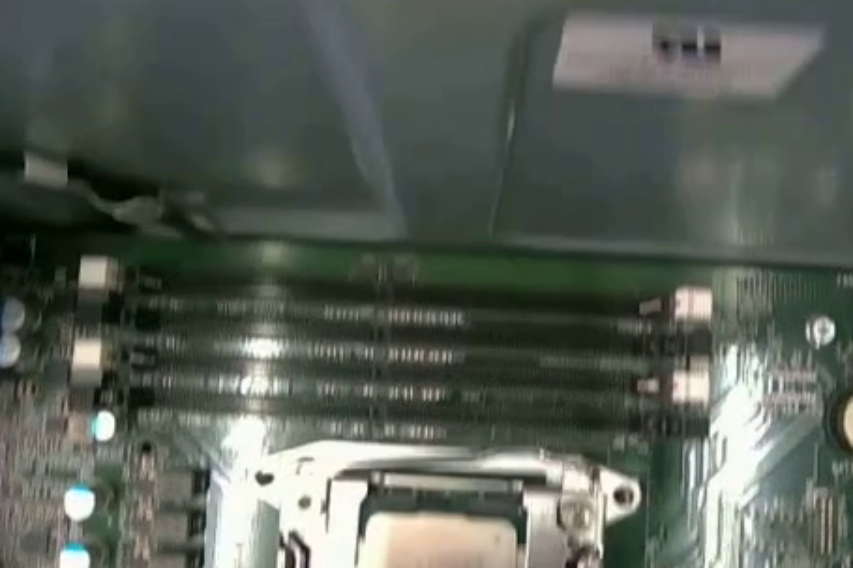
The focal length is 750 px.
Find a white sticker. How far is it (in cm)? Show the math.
Position in the image: (612, 53)
Endpoints: (559, 49), (804, 66)
Size in the image = √((804 - 559)² + (66 - 49)²) = 246 px
Actual size ≈ 3.0 cm
Distance from the camera = focal length · actual size / size in the image = 750 · 3.0 / 246 = 9.1 cm
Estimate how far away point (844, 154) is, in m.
0.119
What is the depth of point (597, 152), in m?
0.127
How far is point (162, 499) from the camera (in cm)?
19.0
